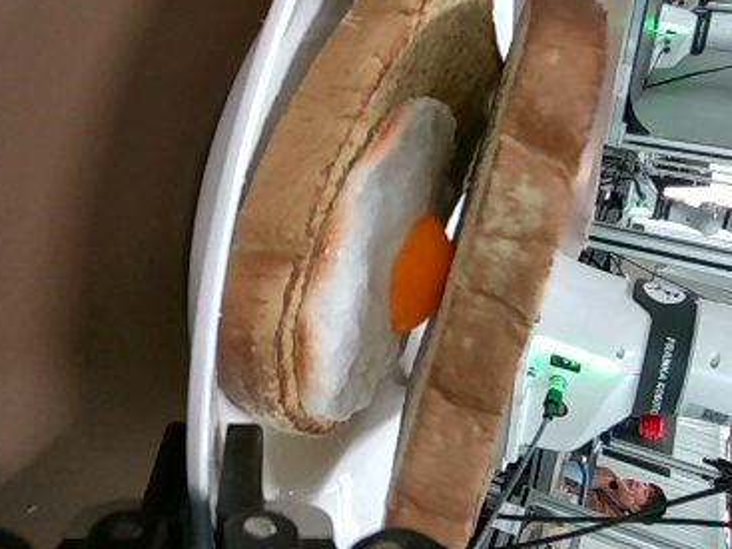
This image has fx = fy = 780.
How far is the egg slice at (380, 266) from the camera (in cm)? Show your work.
Physical size ≈ 8.8 cm
Endpoints: (339, 417), (427, 98)
Apparent size = √((427 − 339)² + (417 − 98)²) = 331 px
Depth = focal length × physical size ÷ apparent size = 780 × 8.8 ÷ 331 = 20.7 cm
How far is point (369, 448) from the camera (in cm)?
25.1
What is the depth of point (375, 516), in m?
0.26
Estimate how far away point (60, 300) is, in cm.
14.3
